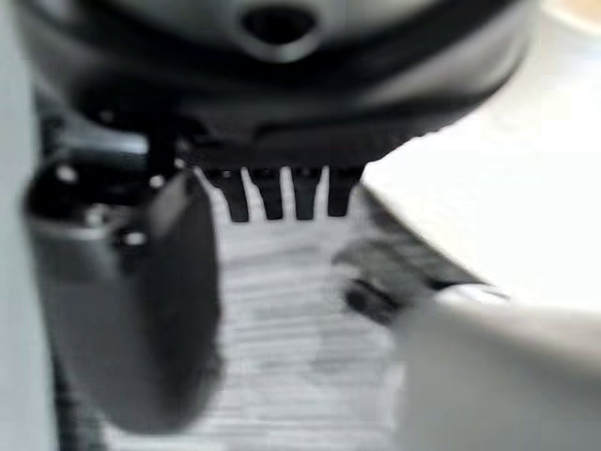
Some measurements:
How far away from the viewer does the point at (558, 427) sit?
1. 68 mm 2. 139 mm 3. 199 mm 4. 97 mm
2
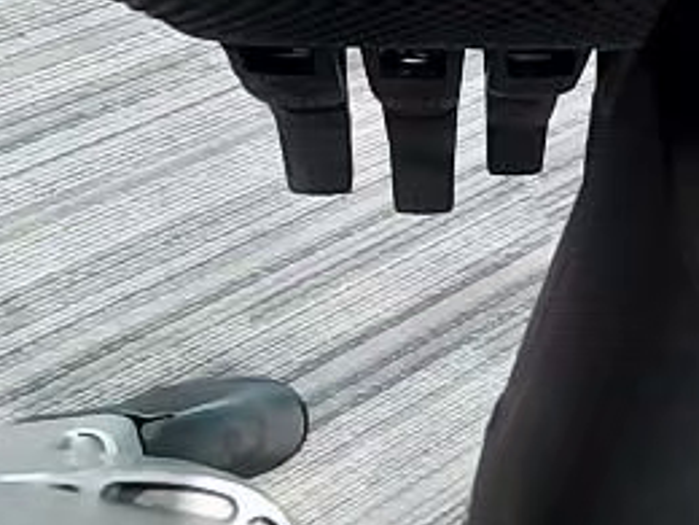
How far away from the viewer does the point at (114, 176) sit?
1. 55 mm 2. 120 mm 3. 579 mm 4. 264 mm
3
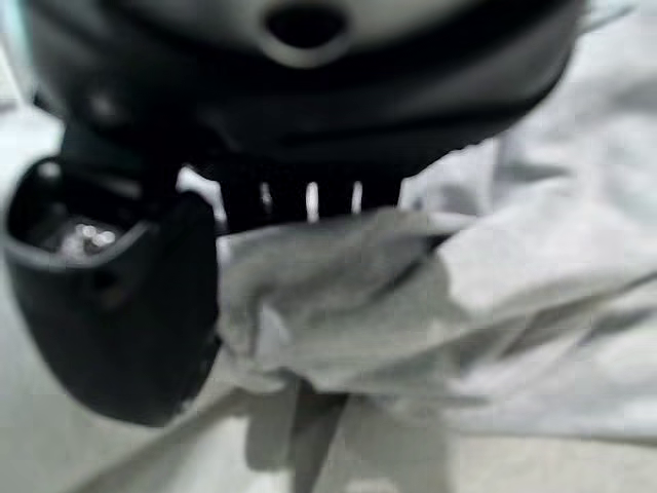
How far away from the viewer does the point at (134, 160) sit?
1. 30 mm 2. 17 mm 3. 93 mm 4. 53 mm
4
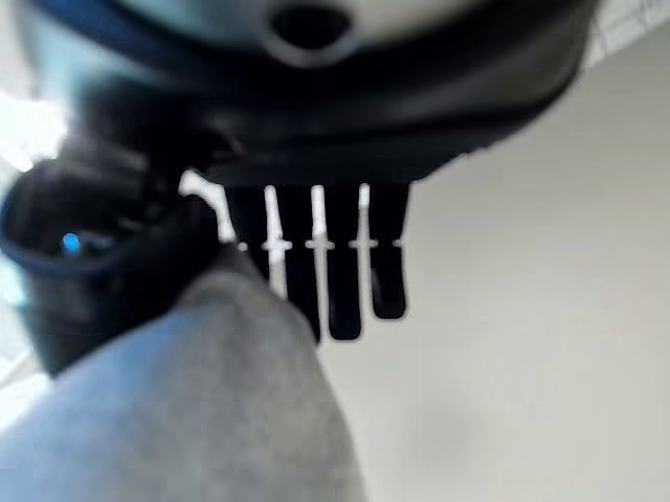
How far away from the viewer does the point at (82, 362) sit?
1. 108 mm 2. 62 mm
2
